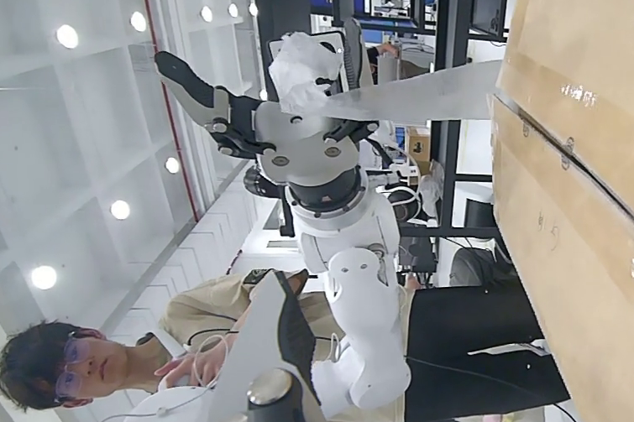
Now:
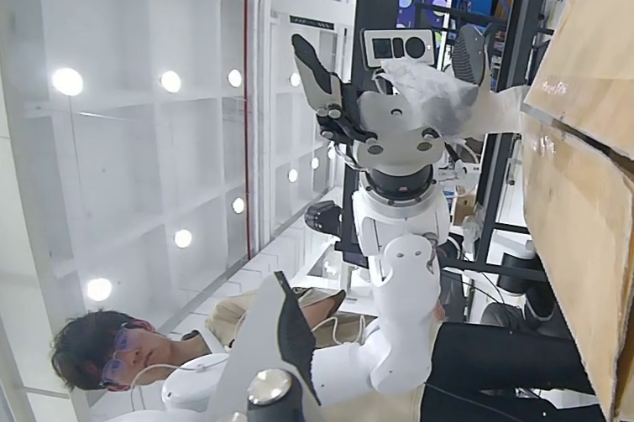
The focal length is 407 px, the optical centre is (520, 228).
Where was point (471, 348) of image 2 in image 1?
[447, 316]
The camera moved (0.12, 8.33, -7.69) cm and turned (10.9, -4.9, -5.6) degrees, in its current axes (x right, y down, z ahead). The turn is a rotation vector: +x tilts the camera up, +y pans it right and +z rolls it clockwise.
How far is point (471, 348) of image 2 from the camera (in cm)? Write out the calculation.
Match in image 1: (447, 316)
Lens distortion: small
Without the rotation = (447, 316) rotated by (-10.9, 4.9, 5.6) degrees = (467, 393)
Parallax in y = 393 - 348 = 45 px
Pixels from centre = 393 - 228 = 165 px
Depth = (focal length * move down - pixels from centre * move ahead) / parallax = (407 * 8.33 - 165 * (-7.69)) / 45 = (3390.31 - (-1268.85)) / 45 = 4659.16 / 45 = 103.5 cm
